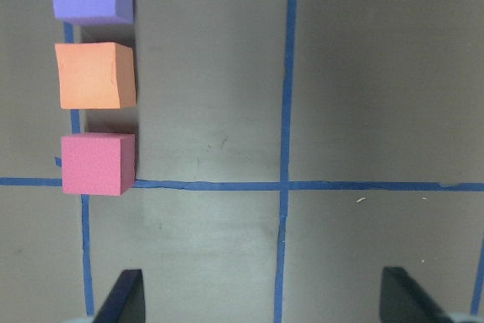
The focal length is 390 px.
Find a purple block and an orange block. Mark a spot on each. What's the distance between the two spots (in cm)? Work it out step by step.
Purple block: at (83, 1), depth: about 36.1 cm
Orange block: at (96, 71), depth: about 37.7 cm
Gap in the image plane: about 6.0 cm
Depth gap = 37.7 - 36.1 = 1.6 cm
Straight-line distance = sqrt(gap in the image plane^2 + depth gap^2) = sqrt(6.0^2 + 1.6^2) = 6.2 cm
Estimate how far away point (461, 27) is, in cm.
40.9
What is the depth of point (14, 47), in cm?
43.3
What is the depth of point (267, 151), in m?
0.449
